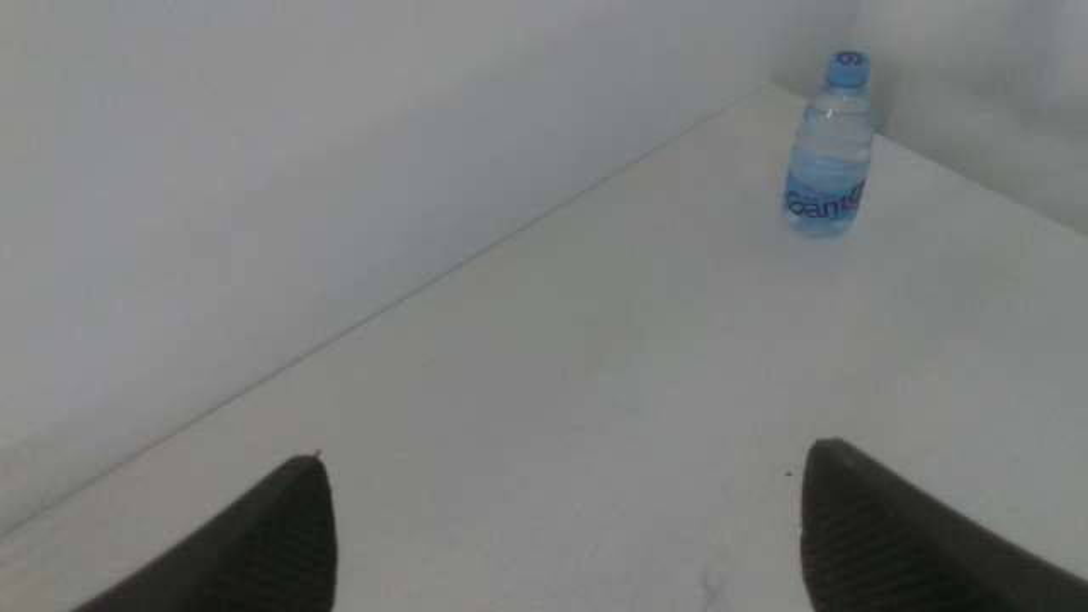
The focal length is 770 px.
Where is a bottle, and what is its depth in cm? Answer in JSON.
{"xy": [833, 138], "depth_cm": 61.6}
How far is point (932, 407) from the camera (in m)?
0.568
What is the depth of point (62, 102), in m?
0.448
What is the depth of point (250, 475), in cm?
60.8
